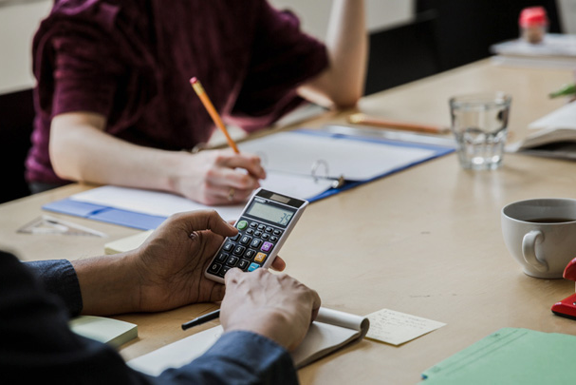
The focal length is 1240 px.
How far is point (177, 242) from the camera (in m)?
1.155
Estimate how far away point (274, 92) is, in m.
1.920
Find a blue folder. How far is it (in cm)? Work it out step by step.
Location: (157, 221)
Endpoints: (46, 209), (453, 146)
Apparent size = √((453 - 46)² + (209 - 146)²) = 412 px
Actual size ≈ 46.8 cm
Depth = focal length · actual size / apparent size = 1240 · 46.8 / 412 = 140.9 cm
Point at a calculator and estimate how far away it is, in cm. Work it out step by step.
Location: (257, 234)
Endpoints: (213, 279), (291, 198)
Apparent size = √((291 - 213)² + (279 - 198)²) = 112 px
Actual size ≈ 10.7 cm
Depth = focal length · actual size / apparent size = 1240 · 10.7 / 112 = 118.5 cm
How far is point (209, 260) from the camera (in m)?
1.176
